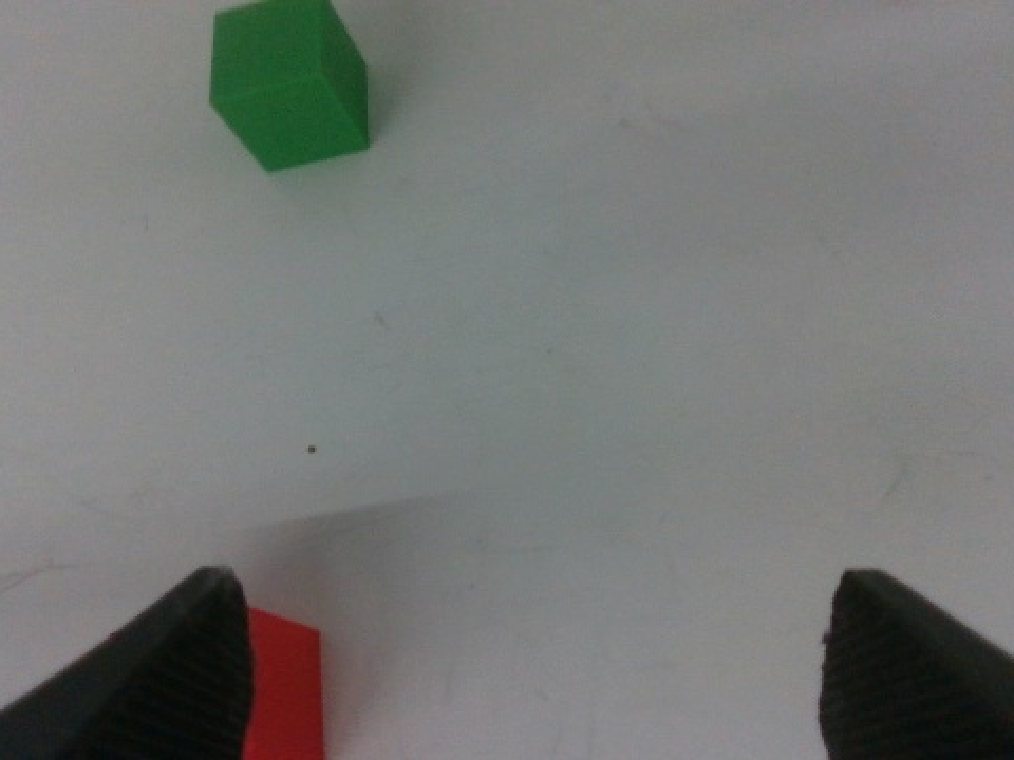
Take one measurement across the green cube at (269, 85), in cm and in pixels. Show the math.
Actual size ≈ 7.0 cm
Edges: (210, 85), (368, 85)
Size in pixels = 368 - 210 = 158 px
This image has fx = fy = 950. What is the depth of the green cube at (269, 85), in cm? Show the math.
Depth = focal length · actual size / size in pixels = 950 · 7.0 / 158 = 42.1 cm
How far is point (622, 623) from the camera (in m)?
0.314
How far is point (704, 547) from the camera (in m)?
0.317
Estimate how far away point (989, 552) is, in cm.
29.2
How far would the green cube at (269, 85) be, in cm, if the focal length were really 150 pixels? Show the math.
Depth = focal length · actual size / size in pixels = 150 · 7.0 / 158 = 6.6 cm
